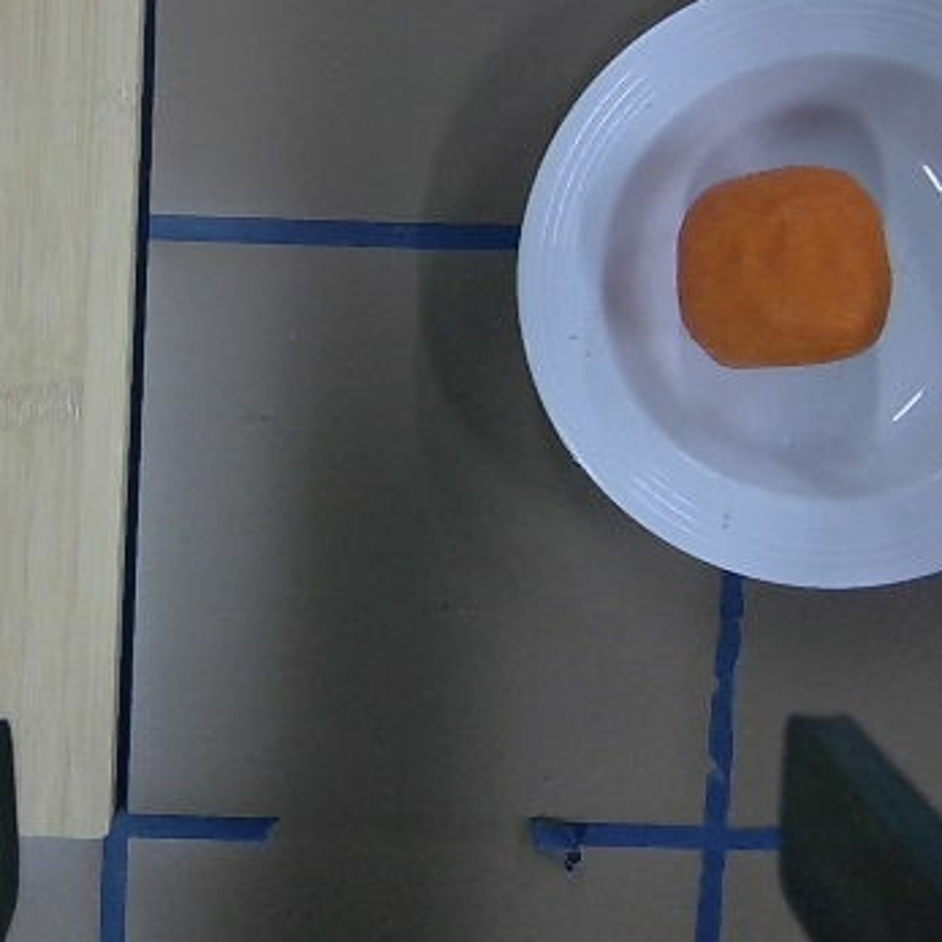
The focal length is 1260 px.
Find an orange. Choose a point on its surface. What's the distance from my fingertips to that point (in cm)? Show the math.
Where the fingertips would meet: pixel (387, 751), depth ≈ 16.0 cm
Orange: pixel (785, 267), depth ≈ 44.0 cm
Ahead = object depth - fingertip depth = 44.0 - 16.0 = 28.0 cm
Right of the fingertips ≈ 16.0 cm
Down from the fingertips ≈ -6.8 cm
Total distance = √(ahead² + right² + down²) = √(28.0² + 16.0² + (-6.8)²) = 33.0 cm
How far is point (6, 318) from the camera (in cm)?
46.7
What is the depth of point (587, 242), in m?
0.456
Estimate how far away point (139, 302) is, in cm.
48.2
